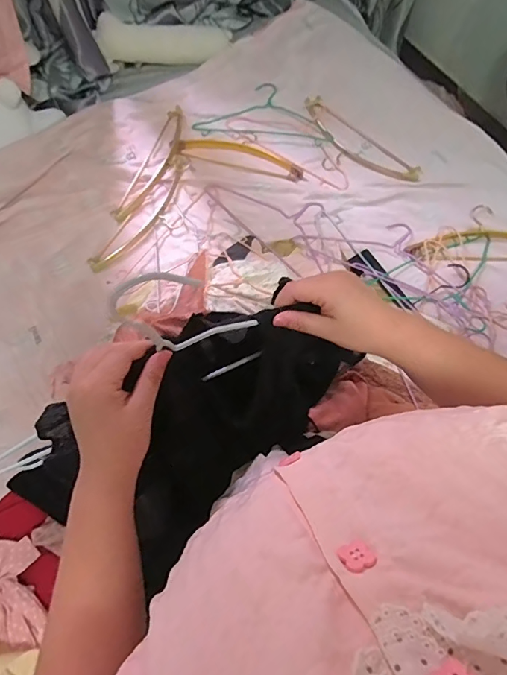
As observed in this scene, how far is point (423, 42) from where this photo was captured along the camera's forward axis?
1540 millimetres

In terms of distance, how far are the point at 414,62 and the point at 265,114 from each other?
832mm

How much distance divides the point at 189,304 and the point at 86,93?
0.744m

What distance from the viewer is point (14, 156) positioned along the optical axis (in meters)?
1.109

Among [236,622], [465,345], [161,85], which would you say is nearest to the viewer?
[236,622]

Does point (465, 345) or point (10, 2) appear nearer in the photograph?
point (465, 345)

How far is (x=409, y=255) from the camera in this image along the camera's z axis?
1011mm

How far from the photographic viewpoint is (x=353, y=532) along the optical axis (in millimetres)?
219

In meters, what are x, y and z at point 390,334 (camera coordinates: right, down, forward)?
(0.122, -0.003, 0.390)

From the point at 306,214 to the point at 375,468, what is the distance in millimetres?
887

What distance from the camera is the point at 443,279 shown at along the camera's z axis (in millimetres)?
973

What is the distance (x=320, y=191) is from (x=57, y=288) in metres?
0.675

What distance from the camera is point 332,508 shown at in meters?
0.235

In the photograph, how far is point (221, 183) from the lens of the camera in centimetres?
110.4

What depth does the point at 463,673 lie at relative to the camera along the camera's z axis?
0.517ft

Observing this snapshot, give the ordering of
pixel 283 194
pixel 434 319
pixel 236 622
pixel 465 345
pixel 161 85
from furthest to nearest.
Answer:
1. pixel 161 85
2. pixel 283 194
3. pixel 434 319
4. pixel 465 345
5. pixel 236 622

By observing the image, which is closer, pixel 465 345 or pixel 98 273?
pixel 465 345

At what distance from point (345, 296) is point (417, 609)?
257 millimetres

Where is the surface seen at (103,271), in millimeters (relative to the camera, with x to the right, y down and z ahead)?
(-355, -156, 1034)

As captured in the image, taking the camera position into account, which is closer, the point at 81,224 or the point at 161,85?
the point at 81,224

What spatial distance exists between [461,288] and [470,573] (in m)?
0.868

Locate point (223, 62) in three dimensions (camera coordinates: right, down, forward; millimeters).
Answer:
(-85, -771, 1228)

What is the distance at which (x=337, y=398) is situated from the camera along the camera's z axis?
80.5 centimetres
